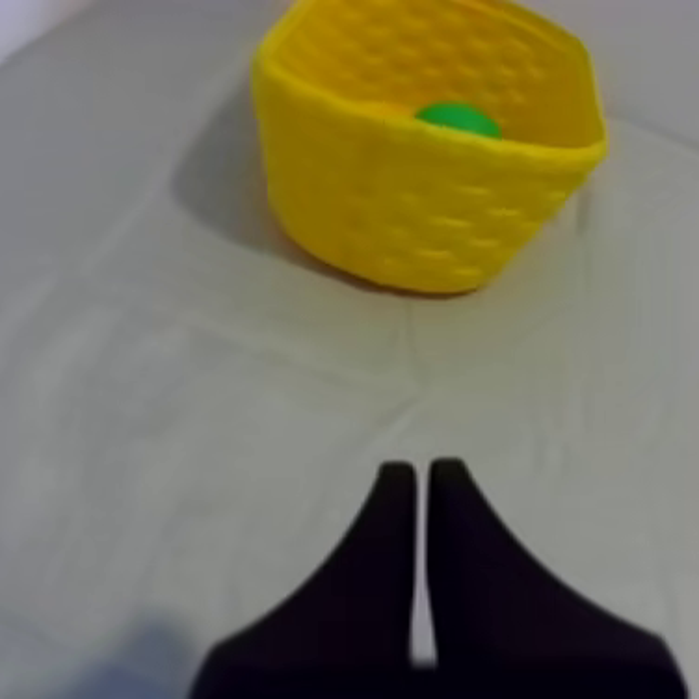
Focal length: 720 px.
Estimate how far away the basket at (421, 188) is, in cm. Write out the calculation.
Real size ≈ 18.0 cm
Edges: (263, 147), (605, 147)
Size in the image = 605 - 263 = 342 px
Depth = focal length × real size / size in the image = 720 × 18.0 / 342 = 37.9 cm
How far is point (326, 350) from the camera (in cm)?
37.9
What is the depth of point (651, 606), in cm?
31.2
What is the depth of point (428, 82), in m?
0.528
